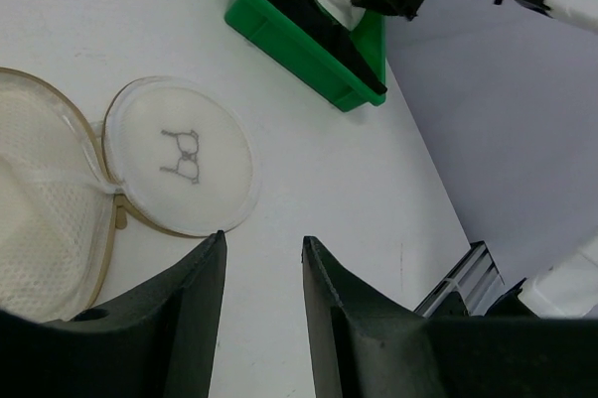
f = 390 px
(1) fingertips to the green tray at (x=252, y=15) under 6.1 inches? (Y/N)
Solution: N.
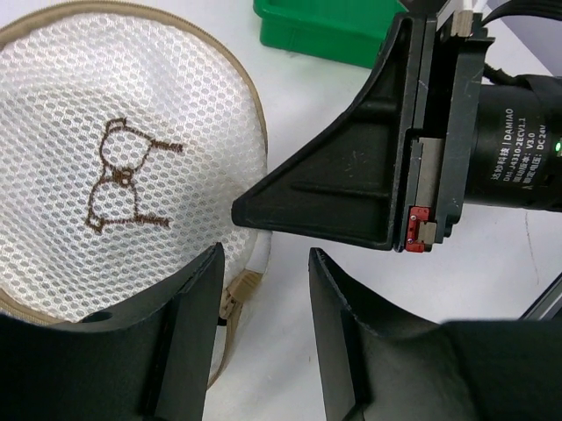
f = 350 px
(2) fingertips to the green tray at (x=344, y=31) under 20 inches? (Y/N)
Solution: Y.
